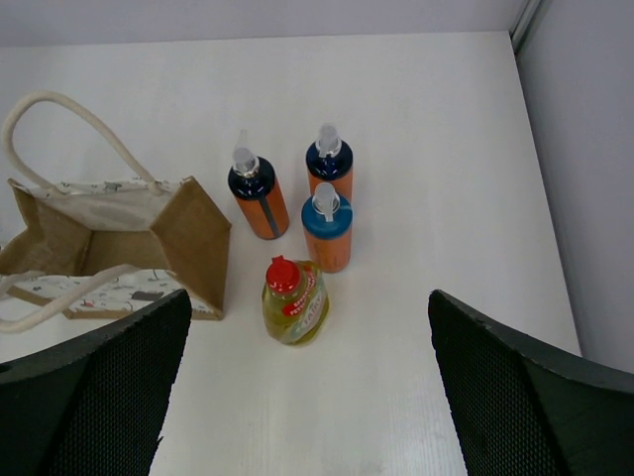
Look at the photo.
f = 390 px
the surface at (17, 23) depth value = 69.9 cm
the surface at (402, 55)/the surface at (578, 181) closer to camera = the surface at (578, 181)
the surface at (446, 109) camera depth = 62.5 cm
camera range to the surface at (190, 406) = 48.1 cm
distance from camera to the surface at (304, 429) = 46.3 cm
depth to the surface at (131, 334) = 10.1 cm
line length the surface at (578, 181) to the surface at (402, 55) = 35.4 cm
